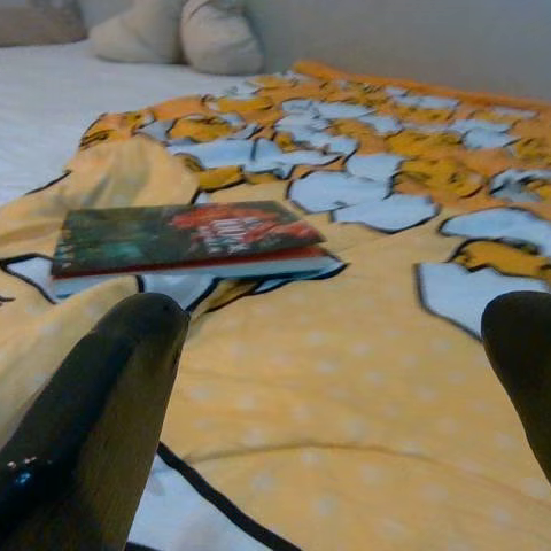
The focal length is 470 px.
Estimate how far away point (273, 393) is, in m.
0.259
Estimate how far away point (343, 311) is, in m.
0.329
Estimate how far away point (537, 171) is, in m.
0.658
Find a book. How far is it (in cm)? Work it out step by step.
Position in the image: (180, 239)
Edge pixels: (52, 255), (320, 234)
Apparent size = √((320 − 52)² + (255 − 234)²) = 269 px
Real size ≈ 19.5 cm
Depth = focal length × real size / apparent size = 470 × 19.5 / 269 = 34.1 cm
